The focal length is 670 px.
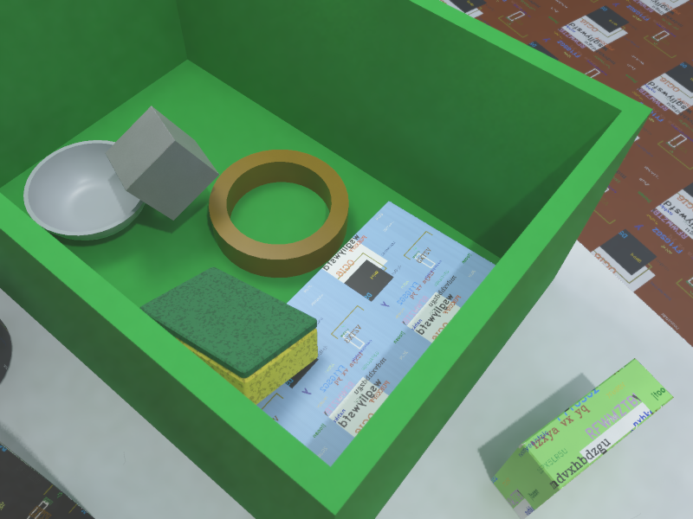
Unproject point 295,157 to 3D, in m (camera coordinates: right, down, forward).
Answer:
(-0.038, -0.077, 0.505)

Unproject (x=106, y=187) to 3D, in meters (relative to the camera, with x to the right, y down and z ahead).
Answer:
(-0.183, -0.055, 0.508)

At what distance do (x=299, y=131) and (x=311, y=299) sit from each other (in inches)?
7.33

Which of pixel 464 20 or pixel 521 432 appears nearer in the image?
pixel 464 20

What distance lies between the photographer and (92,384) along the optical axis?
0.429m

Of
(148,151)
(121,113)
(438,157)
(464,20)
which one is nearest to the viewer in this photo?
(464,20)

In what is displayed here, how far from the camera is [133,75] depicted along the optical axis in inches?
21.81

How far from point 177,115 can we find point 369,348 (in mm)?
280

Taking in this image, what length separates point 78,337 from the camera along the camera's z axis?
1.194 ft

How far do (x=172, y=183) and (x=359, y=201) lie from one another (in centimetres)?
14.7

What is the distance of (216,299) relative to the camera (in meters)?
0.399

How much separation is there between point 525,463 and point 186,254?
10.68 inches

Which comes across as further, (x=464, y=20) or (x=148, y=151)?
(x=148, y=151)

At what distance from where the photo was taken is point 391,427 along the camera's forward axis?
0.247 metres

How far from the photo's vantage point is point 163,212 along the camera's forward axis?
17.51 inches

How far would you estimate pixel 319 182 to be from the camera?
504 millimetres

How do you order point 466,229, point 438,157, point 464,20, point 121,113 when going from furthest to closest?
point 121,113 > point 466,229 > point 438,157 > point 464,20

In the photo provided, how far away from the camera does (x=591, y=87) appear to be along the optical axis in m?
0.352

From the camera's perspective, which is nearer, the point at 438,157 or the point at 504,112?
the point at 504,112

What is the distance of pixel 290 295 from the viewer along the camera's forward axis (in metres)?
0.467

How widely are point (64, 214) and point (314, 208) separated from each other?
0.184 meters

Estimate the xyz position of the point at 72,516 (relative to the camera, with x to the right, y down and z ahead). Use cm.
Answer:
(-14.7, 13.8, 35.7)

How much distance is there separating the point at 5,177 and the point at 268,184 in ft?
0.654
